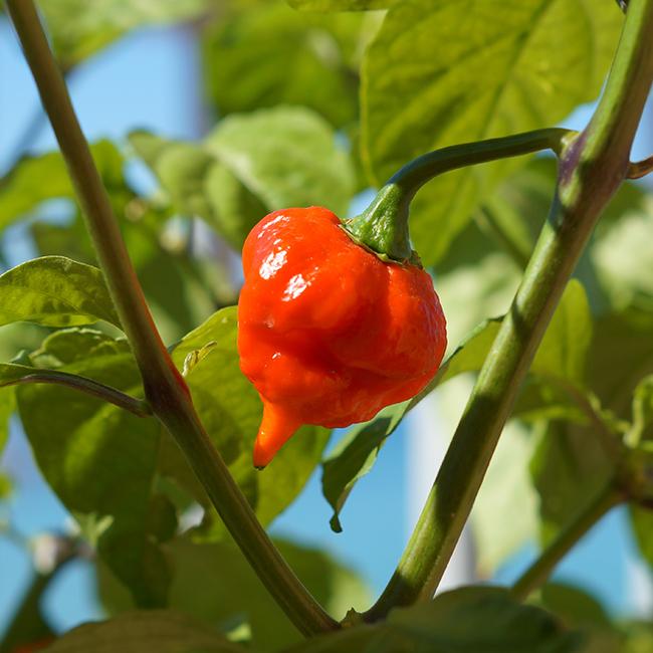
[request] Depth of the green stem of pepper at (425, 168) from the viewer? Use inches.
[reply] 11.8 in.
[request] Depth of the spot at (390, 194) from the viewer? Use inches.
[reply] 12.0 in.
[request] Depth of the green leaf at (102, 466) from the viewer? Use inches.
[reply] 13.9 in.
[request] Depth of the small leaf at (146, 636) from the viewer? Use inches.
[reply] 11.6 in.
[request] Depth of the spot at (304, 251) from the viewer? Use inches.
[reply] 11.6 in.
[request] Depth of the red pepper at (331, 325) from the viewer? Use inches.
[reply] 11.5 in.
